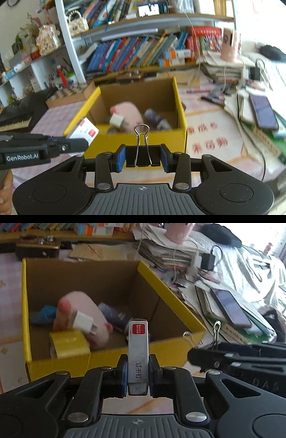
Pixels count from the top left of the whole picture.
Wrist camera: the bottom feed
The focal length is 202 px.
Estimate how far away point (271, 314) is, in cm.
88.7
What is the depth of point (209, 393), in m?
0.08
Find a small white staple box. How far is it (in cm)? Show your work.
Position in the image: (138, 353)
Opposite edges: (127, 357), (148, 357)
Size in the image = 148 - 127 = 21 px
True size ~ 1.3 cm
Distance = focal length * true size / size in the image = 202 * 1.3 / 21 = 12.5 cm
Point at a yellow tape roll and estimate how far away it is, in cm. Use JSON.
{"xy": [70, 343], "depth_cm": 23.8}
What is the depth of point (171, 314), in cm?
34.3
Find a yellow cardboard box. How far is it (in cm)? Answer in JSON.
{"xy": [58, 364], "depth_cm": 17.9}
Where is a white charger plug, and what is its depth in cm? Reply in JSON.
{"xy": [85, 323], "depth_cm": 28.7}
